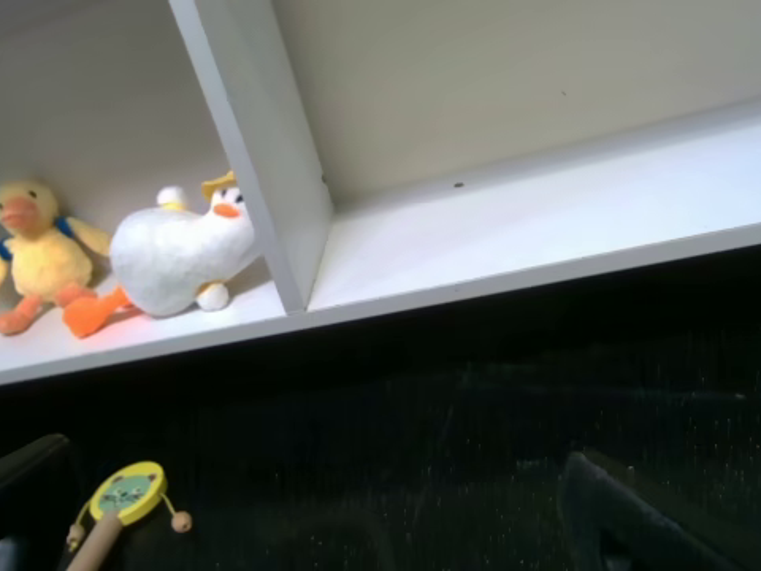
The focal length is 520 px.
[INFO] L/R offset from the gripper to the yellow plush duck at x=45, y=256: 0.248 meters to the left
[INFO] the yellow plush duck at x=45, y=256 axial distance ahead of gripper: 0.328 meters
